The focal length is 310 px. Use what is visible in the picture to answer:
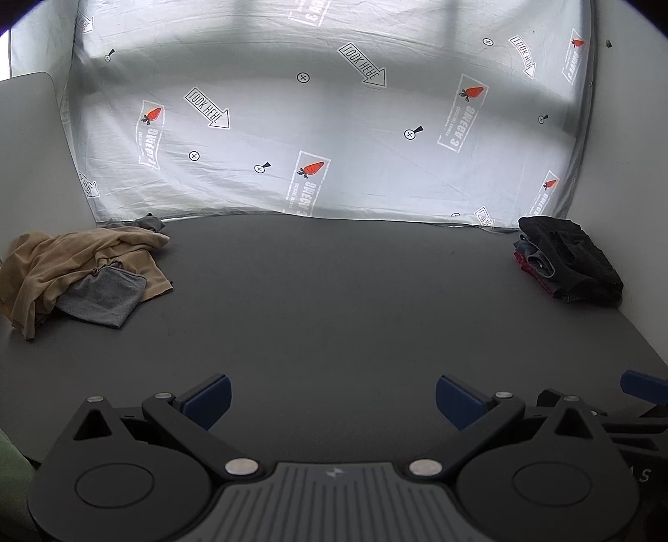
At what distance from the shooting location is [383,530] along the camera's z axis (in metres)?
0.043

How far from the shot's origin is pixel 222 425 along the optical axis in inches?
14.78

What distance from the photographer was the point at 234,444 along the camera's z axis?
35.6 centimetres

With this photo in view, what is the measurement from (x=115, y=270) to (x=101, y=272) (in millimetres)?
34

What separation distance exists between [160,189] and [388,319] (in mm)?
753

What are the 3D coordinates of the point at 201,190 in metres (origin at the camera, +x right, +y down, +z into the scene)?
(-0.386, -0.331, 0.813)

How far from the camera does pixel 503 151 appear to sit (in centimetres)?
77.4

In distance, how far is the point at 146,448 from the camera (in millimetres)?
60

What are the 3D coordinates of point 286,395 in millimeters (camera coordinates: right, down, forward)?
(-66, 131, 425)

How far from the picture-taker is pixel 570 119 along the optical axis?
28.00 inches

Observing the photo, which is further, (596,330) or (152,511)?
(596,330)

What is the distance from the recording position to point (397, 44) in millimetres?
582

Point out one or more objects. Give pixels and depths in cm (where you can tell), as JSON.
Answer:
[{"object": "white printed sheet", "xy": [334, 124], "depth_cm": 70.3}, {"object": "white wall", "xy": [630, 166]}, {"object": "grey panel", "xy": [29, 138]}, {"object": "tan garment", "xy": [62, 259]}, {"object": "dark grey table", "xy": [334, 313], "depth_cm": 57.4}]

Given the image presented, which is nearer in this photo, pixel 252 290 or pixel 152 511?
pixel 152 511

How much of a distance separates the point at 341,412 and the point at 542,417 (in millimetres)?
357

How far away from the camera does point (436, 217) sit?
938 mm

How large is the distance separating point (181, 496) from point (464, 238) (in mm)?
997
